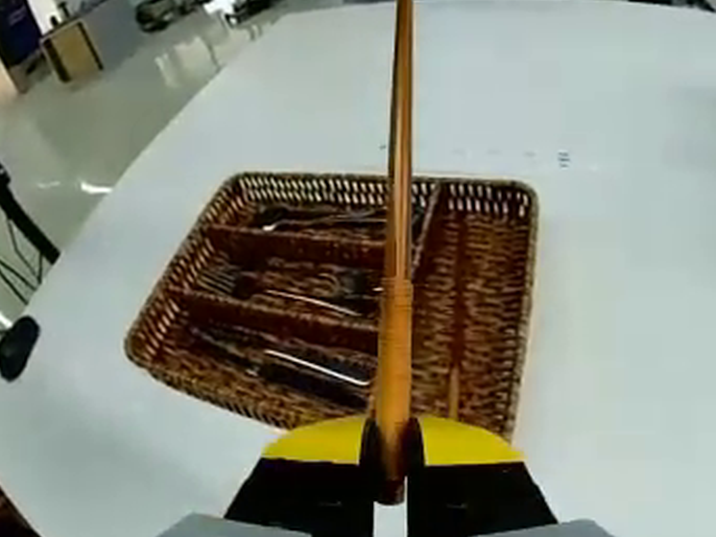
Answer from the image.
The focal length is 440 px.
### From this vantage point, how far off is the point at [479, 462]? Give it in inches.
3.4

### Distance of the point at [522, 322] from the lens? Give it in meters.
0.314

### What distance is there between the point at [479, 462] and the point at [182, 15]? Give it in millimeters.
6019

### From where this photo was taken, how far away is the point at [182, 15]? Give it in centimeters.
462.7

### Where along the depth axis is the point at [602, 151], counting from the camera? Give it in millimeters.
456

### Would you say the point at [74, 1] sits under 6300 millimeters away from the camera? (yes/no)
yes

